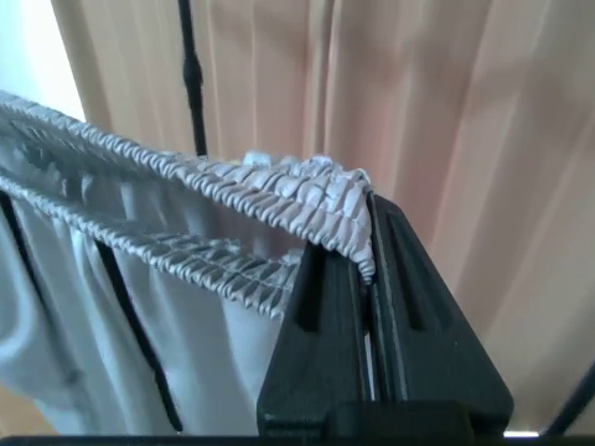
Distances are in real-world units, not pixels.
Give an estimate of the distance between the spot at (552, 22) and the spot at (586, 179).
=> 0.246m.
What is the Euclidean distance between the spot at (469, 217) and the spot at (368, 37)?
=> 0.386m.
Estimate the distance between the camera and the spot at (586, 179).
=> 0.601m.
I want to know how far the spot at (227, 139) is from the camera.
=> 1.071m.
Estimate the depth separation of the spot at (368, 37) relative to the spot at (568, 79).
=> 0.151m.
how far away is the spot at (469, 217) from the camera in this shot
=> 0.763m.
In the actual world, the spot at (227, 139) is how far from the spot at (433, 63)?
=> 0.595m.
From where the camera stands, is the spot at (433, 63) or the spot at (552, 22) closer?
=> The spot at (552, 22).
